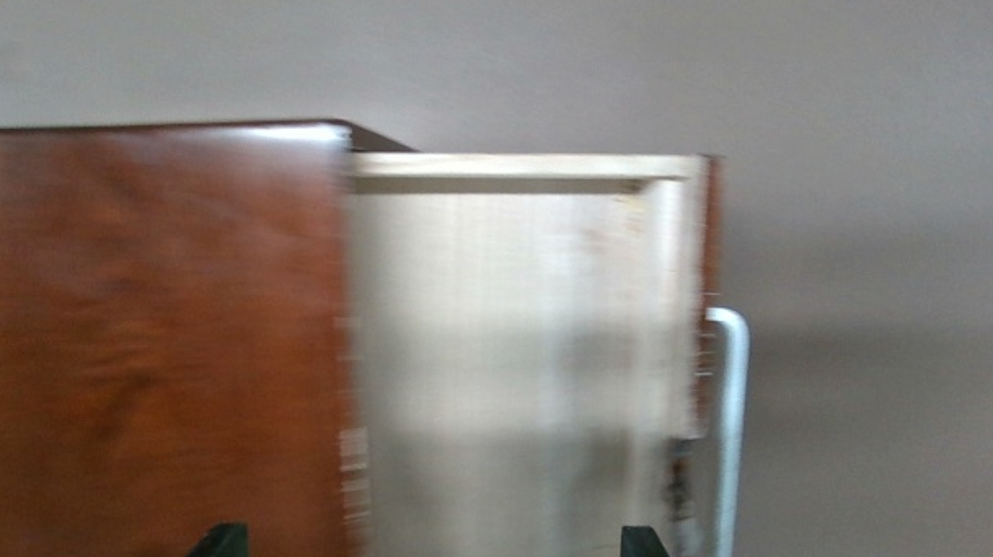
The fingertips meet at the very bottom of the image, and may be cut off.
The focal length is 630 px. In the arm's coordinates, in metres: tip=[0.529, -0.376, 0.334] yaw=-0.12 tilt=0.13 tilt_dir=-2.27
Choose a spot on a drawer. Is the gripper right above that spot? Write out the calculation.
Drawer: pixel (504, 377)
Where the gripper would land: (484, 335)
Gap right in the image ≈ 0.011 m
Gap up in the image ≈ -0.026 m
Image right, in the arm's axes = (cos(yaw), sin(yaw)) = (cos(-0.12), sin(-0.12)) = (0.993, -0.120)
Image up, in the arm's axes = (-sin(yaw), cos(yaw)) = (0.120, 0.993)
Move = gap right × image right + gap up × image up = 0.011 × (0.993, -0.120) + (-0.026) × (0.120, 0.993) = (0.008, -0.027) m
New position = tip + move = (0.529, -0.376) + (0.008, -0.027) = (0.537, -0.403) m
Length of the move = √(0.008² + (-0.027)²) = 0.028 m
Lined up (within 0.02 m)? 0.028 ≥ 0.02, so no
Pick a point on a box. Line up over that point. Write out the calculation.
Box: pixel (145, 393)
Where the gripper would land: (484, 335)
Gap right in the image ≈ -0.156 m
Gap up in the image ≈ -0.005 m
Image right, in the arm's axes = (cos(yaw), sin(yaw)) = (cos(-0.12), sin(-0.12)) = (0.993, -0.120)
Image up, in the arm's axes = (-sin(yaw), cos(yaw)) = (0.120, 0.993)
Move = gap right × image right + gap up × image up = -0.156 × (0.993, -0.120) + (-0.005) × (0.120, 0.993) = (-0.156, 0.014) m
New position = tip + move = (0.529, -0.376) + (-0.156, 0.014) = (0.373, -0.362) m
Length of the move = √((-0.156)² + 0.014²) = 0.157 m
Already lined up (within 0.02 m)? 0.157 ≥ 0.02, so no
